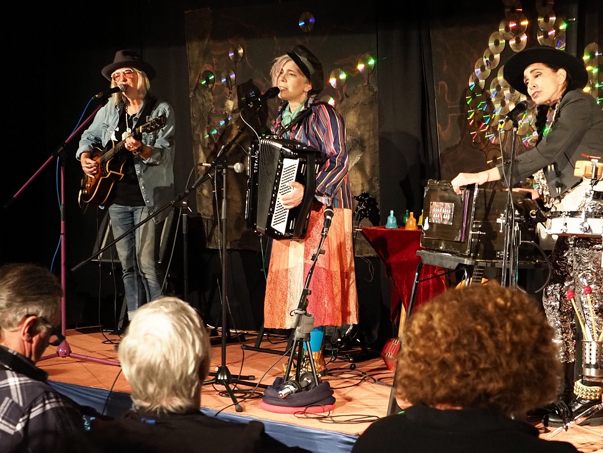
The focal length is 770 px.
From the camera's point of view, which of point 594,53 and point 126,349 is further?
point 594,53

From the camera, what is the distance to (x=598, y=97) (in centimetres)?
501

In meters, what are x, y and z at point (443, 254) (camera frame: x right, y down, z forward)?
(0.78, 0.15, 4.22)

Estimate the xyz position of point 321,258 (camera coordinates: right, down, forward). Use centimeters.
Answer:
(12, 18, 443)

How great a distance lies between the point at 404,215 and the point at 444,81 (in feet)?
3.32

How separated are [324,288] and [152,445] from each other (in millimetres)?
2825

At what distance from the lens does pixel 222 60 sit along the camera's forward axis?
6.42 metres

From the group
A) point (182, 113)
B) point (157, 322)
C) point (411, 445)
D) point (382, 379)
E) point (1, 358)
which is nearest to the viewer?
point (411, 445)

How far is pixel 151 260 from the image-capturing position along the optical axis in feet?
18.0

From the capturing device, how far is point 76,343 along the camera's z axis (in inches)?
236

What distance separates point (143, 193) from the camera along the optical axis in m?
5.44

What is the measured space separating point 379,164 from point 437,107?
627 mm

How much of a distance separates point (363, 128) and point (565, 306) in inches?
95.5

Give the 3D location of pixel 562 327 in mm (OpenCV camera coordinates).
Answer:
(1362, 524, 4018)

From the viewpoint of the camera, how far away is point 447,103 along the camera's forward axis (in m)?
5.57

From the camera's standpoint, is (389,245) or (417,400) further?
(389,245)

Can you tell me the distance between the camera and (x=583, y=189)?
386cm

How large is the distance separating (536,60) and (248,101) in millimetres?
1993

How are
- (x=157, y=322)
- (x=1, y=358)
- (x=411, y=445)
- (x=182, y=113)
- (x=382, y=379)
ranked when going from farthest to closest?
(x=182, y=113)
(x=382, y=379)
(x=1, y=358)
(x=157, y=322)
(x=411, y=445)

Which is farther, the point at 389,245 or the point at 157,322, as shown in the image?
the point at 389,245

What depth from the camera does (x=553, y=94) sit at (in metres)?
4.14

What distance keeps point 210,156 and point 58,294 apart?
4.22 m

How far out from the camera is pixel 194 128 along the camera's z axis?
21.6 ft
